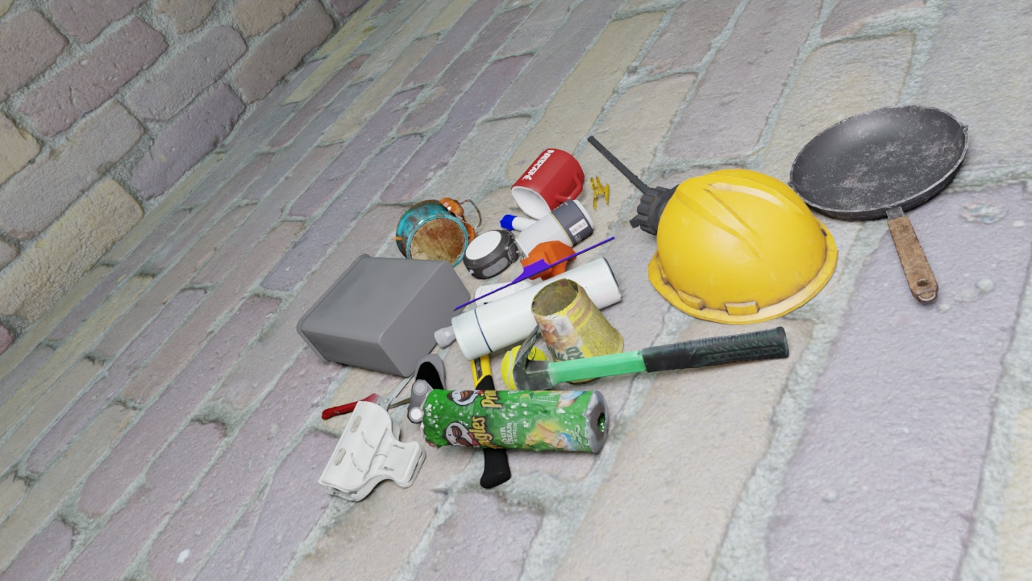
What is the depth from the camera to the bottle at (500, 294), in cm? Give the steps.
Edges: (474, 303), (532, 283)
Physical size parallel to the image plane ≈ 9.2 cm
Size in the image = √((532 − 474)² + (303 − 283)²) = 61 px
Focal length ≈ 740 px
Distance from the camera = focal length × physical size / size in the image = 740 × 9.2 / 61 = 111.6 cm
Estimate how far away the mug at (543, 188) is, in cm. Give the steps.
Edges: (521, 210), (576, 160)
Physical size parallel to the image plane ≈ 12.6 cm
Size in the image = √((576 − 521)² + (210 − 160)²) = 74 px
Distance from the camera = focal length × physical size / size in the image = 740 × 12.6 / 74 = 126.0 cm
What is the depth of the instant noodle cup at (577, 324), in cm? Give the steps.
Edges: (554, 281), (592, 357)
Physical size parallel to the image plane ≈ 10.8 cm
Size in the image = √((592 − 554)² + (357 − 281)²) = 85 px
Distance from the camera = focal length × physical size / size in the image = 740 × 10.8 / 85 = 94.0 cm
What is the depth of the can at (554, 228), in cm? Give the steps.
Edges: (523, 255), (588, 212)
Physical size parallel to the image plane ≈ 12.2 cm
Size in the image = √((588 − 523)² + (255 − 212)²) = 78 px
Distance from the camera = focal length × physical size / size in the image = 740 × 12.2 / 78 = 115.7 cm
